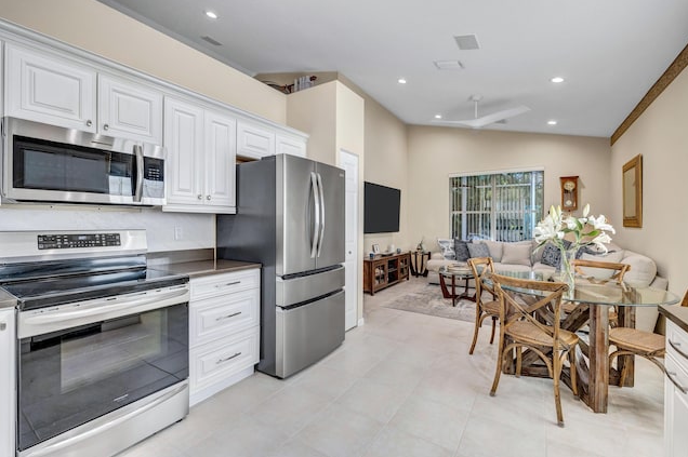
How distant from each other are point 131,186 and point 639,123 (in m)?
5.80

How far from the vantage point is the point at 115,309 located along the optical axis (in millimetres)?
1741

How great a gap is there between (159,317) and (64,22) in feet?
6.93

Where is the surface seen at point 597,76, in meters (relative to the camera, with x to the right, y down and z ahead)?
(2.81, -1.69, 3.62)

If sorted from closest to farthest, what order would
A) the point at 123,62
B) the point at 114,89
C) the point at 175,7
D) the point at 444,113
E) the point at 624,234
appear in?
the point at 114,89, the point at 123,62, the point at 175,7, the point at 624,234, the point at 444,113

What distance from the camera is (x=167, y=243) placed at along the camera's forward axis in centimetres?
267

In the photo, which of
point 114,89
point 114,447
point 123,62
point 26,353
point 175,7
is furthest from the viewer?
point 175,7

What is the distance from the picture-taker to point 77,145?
191cm

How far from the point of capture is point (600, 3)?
247 cm

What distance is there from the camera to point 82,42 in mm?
2312

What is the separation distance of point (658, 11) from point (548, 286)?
7.56ft

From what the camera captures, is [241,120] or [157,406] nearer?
[157,406]

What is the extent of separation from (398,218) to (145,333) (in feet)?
18.6

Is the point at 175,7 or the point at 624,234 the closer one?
the point at 175,7

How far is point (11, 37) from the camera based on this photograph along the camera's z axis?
1.67m

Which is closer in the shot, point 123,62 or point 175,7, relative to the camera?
point 123,62

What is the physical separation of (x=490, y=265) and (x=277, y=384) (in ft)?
8.21

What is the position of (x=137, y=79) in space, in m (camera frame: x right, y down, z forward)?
(-1.37, -1.00, 2.19)

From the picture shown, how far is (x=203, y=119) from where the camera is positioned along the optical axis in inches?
104

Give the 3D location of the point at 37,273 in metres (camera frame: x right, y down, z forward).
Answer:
(-1.73, 0.26, 1.86)

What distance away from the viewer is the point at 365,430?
203 centimetres

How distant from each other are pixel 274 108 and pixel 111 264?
95.4 inches

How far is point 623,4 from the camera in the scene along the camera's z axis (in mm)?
2441
